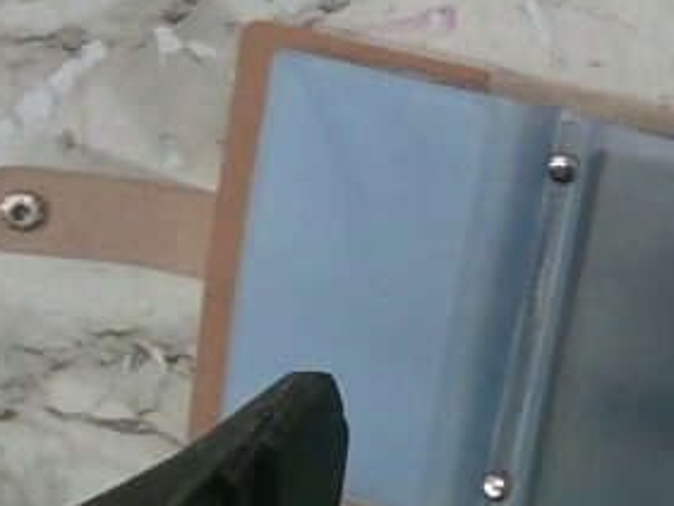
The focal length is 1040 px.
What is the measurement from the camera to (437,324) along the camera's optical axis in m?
0.225

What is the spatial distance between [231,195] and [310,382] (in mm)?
120

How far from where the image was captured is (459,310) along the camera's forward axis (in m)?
0.222

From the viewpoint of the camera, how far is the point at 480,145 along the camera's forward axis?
0.687 ft

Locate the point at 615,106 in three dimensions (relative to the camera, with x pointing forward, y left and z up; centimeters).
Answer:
(20.9, -5.7, 3.0)

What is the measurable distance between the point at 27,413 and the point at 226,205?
0.279 feet

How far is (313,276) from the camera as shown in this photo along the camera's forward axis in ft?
0.776

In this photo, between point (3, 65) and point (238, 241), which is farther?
point (3, 65)

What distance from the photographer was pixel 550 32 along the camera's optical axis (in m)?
0.213

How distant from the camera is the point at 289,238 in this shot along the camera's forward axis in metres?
0.238

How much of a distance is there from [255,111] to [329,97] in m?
0.030

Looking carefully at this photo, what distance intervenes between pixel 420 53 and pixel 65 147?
9.8 centimetres

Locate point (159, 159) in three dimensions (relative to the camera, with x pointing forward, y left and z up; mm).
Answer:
(262, 41, 22)

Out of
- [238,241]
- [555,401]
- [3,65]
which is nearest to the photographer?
[555,401]

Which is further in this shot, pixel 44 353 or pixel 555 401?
pixel 44 353

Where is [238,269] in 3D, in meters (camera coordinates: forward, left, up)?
(0.251, 0.021, -0.004)

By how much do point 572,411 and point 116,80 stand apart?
0.445 feet

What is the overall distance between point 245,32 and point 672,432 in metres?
0.130

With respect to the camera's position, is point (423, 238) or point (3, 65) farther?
point (3, 65)

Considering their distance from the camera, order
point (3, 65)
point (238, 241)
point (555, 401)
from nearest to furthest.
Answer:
point (555, 401) → point (238, 241) → point (3, 65)

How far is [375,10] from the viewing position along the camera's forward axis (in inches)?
9.07

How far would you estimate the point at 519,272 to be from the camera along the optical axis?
0.214 m

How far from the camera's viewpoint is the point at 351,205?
0.748ft
